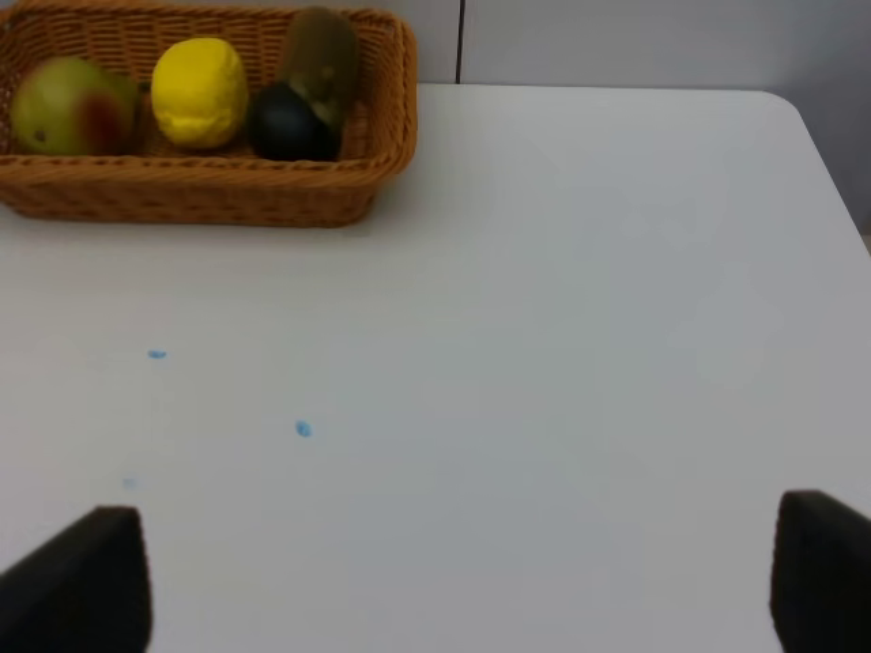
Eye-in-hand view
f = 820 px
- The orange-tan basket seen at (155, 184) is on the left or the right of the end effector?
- Left.
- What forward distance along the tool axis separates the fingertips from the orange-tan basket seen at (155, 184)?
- Approximately 38.5 cm.
